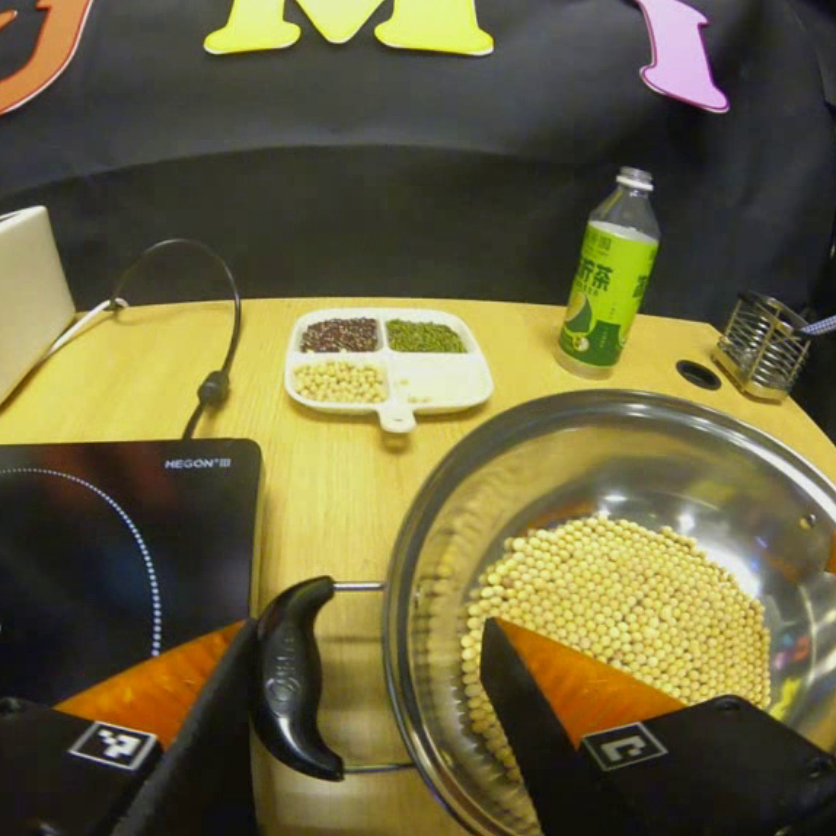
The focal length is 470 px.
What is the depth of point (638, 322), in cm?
48.3
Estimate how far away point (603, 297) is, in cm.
32.5
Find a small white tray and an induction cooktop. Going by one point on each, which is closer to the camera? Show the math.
Small white tray: at (436, 382), depth ~ 33.2 cm
Induction cooktop: at (47, 560), depth ~ 15.6 cm
Comparison: 15.6 < 33.2
Answer: induction cooktop
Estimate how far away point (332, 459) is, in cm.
28.2
